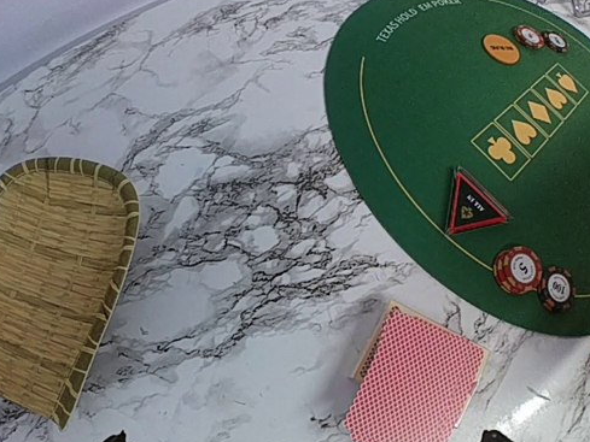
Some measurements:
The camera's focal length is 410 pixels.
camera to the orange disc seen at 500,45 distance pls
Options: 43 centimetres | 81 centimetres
43 centimetres
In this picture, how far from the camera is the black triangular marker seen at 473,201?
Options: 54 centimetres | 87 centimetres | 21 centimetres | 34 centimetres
34 centimetres
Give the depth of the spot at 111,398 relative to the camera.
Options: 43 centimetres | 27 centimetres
27 centimetres
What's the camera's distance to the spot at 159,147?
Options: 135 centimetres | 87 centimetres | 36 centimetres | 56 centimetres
36 centimetres
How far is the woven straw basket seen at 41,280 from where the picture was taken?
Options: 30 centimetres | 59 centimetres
30 centimetres
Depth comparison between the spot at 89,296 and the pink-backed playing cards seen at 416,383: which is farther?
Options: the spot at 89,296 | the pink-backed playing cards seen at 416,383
the spot at 89,296
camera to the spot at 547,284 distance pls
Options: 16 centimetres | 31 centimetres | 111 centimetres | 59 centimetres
31 centimetres
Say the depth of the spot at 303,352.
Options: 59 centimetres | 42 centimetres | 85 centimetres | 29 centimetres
29 centimetres
